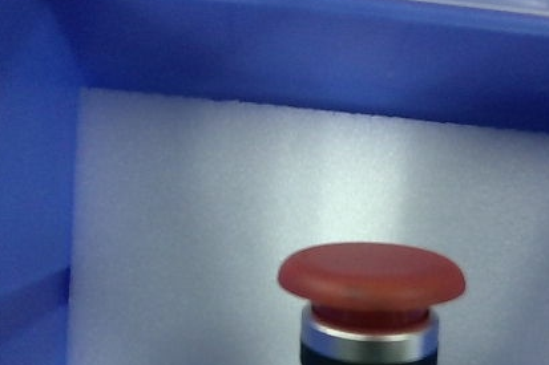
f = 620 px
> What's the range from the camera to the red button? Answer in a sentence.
The camera is 0.133 m from the red button.
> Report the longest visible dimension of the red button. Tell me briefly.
Around 0.042 m long.
